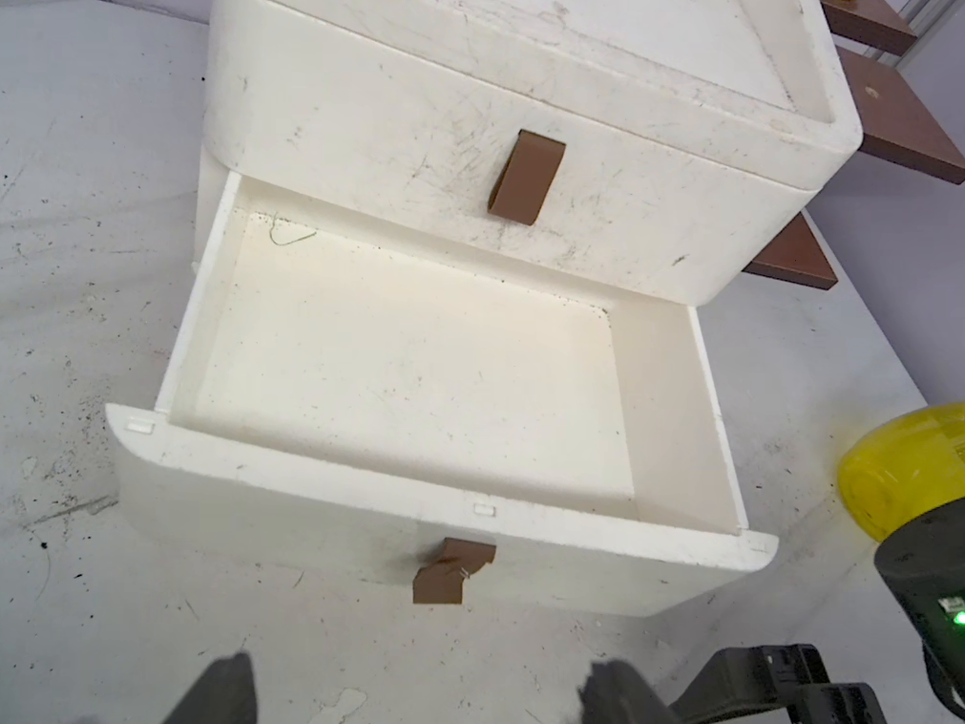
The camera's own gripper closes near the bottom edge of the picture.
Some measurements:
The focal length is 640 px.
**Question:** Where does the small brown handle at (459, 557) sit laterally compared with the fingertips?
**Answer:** 0.4 inches right.

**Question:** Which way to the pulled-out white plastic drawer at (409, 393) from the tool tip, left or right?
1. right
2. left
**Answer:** 2.

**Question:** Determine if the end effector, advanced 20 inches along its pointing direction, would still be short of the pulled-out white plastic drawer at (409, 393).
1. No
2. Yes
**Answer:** 1.

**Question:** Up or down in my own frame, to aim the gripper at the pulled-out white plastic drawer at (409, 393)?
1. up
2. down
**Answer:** 2.

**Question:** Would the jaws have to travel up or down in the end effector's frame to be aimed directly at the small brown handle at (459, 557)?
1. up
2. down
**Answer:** 2.

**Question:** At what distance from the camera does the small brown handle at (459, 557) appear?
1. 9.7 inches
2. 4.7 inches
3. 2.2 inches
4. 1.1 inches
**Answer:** 1.

